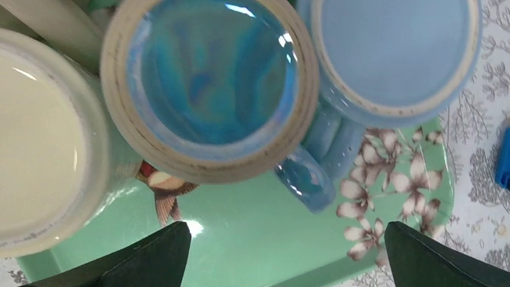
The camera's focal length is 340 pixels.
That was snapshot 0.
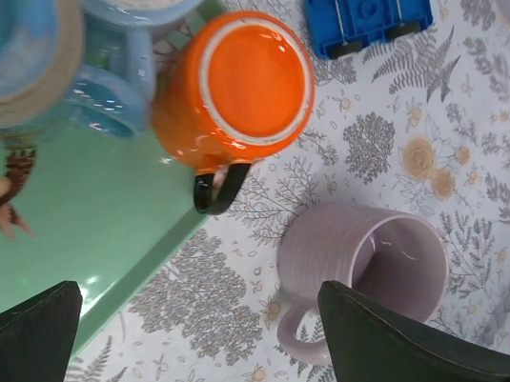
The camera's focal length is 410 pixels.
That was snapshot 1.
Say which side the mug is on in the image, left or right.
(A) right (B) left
(A) right

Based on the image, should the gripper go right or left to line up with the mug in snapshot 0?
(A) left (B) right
(A) left

